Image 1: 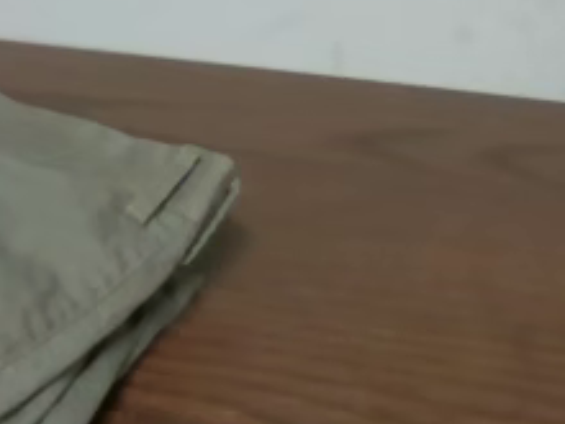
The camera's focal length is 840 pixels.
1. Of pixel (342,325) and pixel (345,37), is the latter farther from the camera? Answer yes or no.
yes
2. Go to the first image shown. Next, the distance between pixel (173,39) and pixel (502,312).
35.6 cm
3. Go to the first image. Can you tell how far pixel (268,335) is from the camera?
37.2 cm
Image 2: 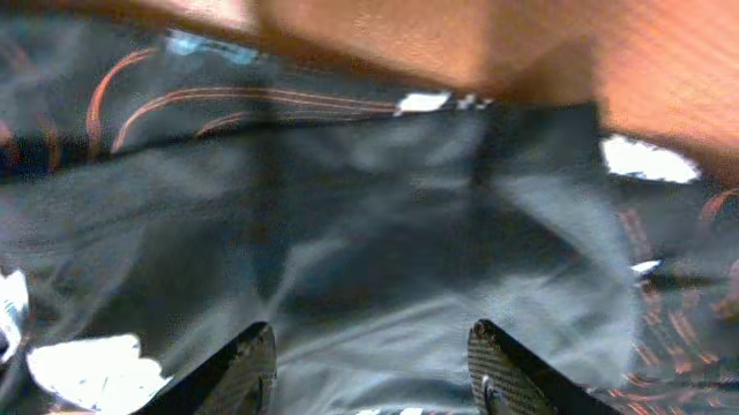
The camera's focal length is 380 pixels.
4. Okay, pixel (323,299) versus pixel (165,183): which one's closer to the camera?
pixel (165,183)
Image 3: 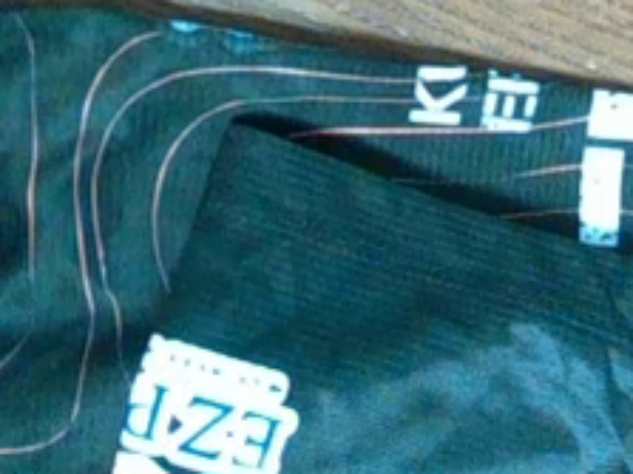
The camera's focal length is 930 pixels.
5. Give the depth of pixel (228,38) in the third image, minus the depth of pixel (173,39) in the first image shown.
-42.9 cm
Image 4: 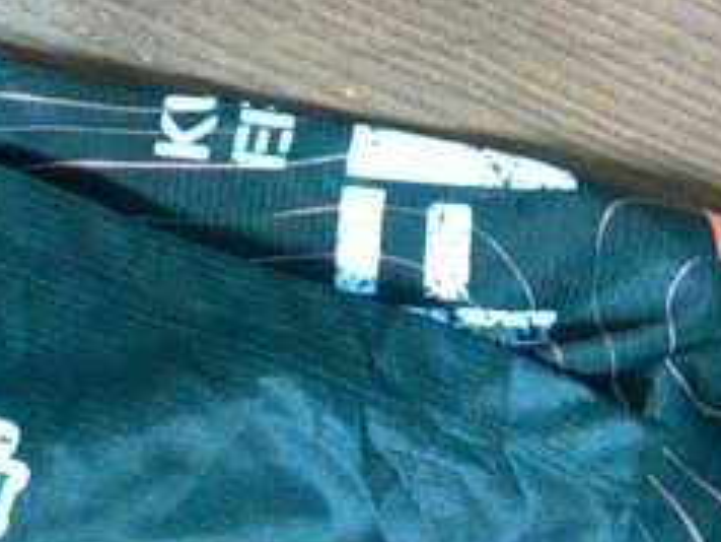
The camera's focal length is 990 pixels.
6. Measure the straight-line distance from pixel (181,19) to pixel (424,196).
6.6 cm
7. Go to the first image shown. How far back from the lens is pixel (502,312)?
38.5 cm
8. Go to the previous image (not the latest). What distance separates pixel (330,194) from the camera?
21.0 cm
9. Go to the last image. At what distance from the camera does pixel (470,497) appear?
23.1 cm
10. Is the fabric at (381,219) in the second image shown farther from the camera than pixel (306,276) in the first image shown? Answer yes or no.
no
